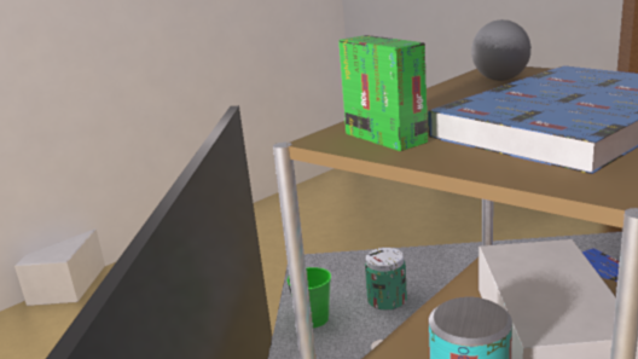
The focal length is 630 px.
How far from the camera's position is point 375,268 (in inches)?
49.04

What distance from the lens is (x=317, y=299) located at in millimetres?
1214

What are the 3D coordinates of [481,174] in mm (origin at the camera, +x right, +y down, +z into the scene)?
(114, -3, 433)

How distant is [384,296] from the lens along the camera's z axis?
1257 millimetres

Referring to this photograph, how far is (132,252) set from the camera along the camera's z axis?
780 millimetres

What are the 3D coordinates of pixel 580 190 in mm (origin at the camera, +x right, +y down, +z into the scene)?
(169, 7, 391)

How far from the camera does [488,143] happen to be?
479 mm

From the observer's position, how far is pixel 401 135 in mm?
491

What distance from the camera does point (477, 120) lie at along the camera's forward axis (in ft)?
1.57

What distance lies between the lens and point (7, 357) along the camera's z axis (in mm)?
2601

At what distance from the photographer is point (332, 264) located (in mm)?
1484

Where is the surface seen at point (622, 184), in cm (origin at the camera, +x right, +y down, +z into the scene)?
(19.9, 0.3, 39.4)
